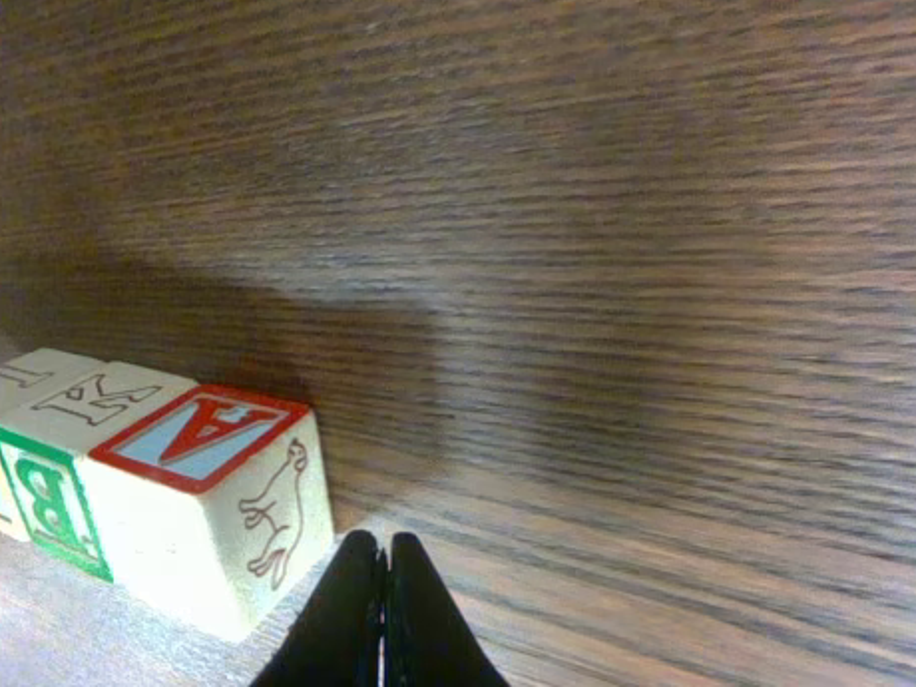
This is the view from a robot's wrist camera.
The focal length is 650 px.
> Could you tell me the width of the block seen at 206,480 (centimetres)?
3.9 cm.
